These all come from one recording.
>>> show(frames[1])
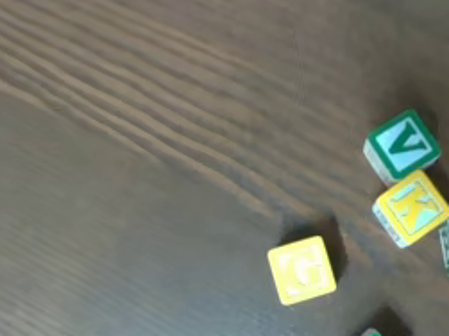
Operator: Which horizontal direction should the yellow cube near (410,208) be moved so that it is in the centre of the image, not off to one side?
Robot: left
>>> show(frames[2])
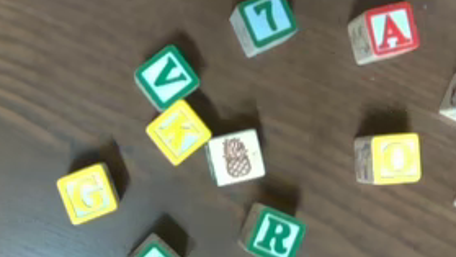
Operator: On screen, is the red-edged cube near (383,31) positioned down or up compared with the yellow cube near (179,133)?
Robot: up
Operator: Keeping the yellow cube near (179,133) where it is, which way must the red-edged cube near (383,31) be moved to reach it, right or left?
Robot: left
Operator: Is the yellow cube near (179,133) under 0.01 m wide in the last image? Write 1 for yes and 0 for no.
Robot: 0
